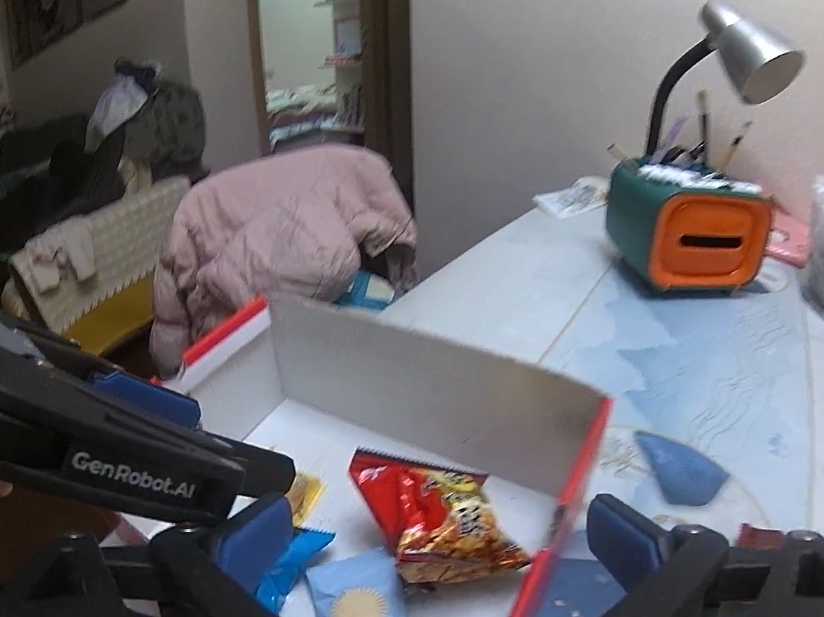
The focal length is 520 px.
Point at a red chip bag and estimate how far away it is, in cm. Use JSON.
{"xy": [435, 516], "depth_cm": 28.4}
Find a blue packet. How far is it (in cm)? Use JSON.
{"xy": [356, 595], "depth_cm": 29.0}
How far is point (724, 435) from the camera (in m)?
0.42
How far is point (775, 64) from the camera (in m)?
0.53
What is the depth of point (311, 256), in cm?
91.2
